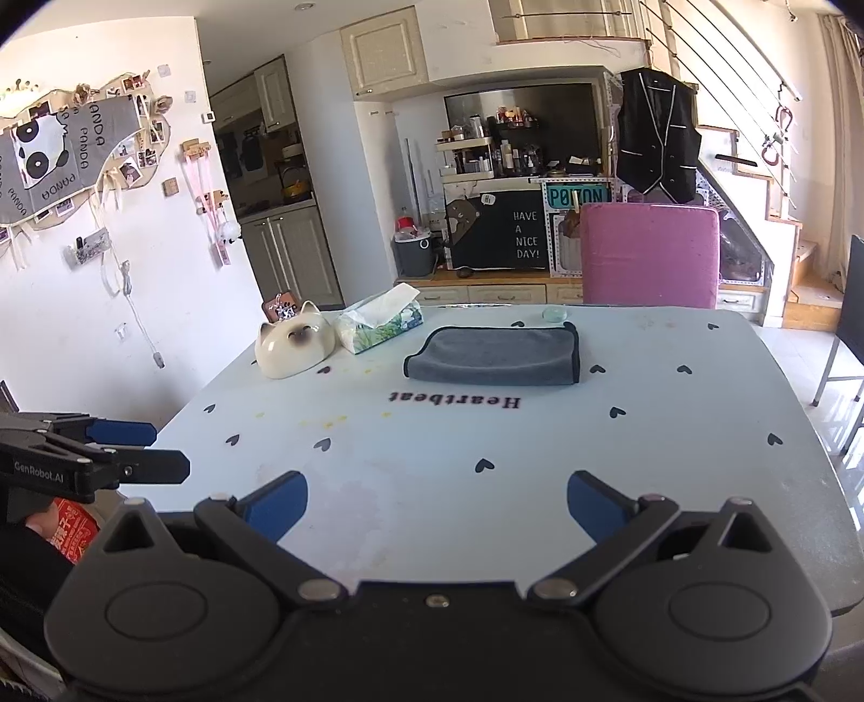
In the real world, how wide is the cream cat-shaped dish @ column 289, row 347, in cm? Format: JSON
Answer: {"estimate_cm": 11.2}
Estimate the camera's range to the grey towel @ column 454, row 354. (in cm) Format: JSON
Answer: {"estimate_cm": 74.0}
